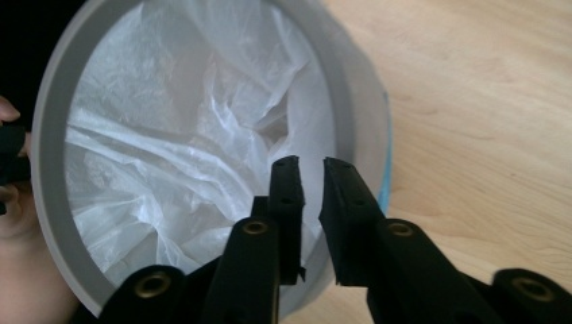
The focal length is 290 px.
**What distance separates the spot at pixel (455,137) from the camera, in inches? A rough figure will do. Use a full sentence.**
Along the camera's viewing axis, the spot at pixel (455,137) is 13 in out.

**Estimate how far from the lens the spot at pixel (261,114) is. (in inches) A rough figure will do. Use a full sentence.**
In this image, the depth of the spot at pixel (261,114) is roughly 9 in.

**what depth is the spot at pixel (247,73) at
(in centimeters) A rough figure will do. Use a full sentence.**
The range from the camera to the spot at pixel (247,73) is 22 cm.

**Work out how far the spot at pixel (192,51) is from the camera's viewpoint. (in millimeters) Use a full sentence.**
The distance from the camera to the spot at pixel (192,51) is 223 mm.

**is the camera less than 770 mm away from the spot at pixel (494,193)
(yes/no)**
yes

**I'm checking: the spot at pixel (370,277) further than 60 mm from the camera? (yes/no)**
yes

